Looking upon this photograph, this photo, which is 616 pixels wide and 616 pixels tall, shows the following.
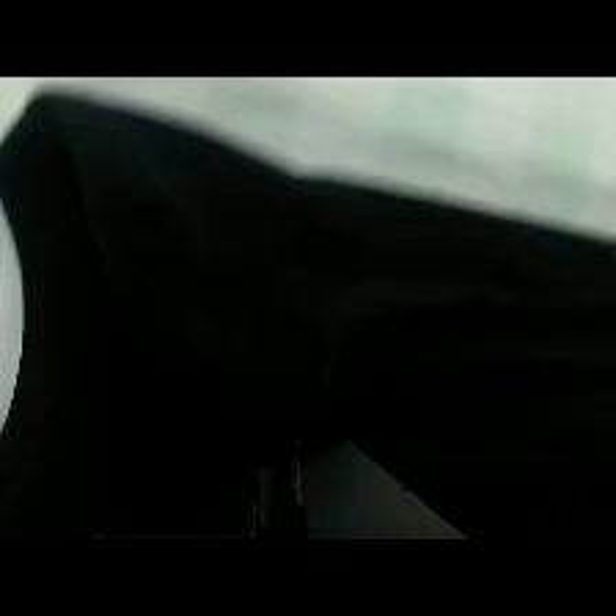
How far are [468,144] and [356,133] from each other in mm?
57

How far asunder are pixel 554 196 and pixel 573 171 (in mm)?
17

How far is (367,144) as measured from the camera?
0.919 ft

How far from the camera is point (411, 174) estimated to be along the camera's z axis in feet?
0.951

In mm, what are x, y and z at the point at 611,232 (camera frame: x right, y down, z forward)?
(166, -44, 337)

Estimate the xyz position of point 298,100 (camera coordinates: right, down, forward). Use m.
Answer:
(0.005, -0.088, 0.266)

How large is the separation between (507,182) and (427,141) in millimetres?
48

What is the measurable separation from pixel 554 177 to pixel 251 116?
15.6 centimetres

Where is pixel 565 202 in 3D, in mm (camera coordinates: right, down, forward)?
(137, -58, 324)

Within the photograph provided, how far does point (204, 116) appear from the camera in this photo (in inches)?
9.94

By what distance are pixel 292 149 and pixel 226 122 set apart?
0.029 metres

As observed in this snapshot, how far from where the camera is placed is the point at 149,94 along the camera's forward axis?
244 mm

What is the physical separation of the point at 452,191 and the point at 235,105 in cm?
10.6

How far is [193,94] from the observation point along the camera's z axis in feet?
0.821

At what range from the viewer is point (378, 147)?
0.282 m

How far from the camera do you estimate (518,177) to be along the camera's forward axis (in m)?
0.312

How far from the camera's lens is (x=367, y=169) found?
0.281 m

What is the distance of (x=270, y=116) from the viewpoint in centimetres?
26.3
